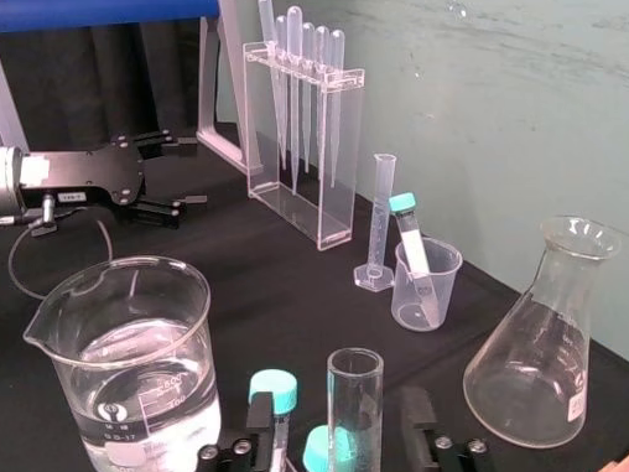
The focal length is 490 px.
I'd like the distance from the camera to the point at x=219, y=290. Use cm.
48.8
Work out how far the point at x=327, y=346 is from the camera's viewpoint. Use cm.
42.6
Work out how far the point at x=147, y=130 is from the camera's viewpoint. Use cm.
113.1
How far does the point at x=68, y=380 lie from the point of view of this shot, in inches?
10.1
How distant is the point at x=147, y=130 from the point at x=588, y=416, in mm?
1041
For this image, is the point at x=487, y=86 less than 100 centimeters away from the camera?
yes
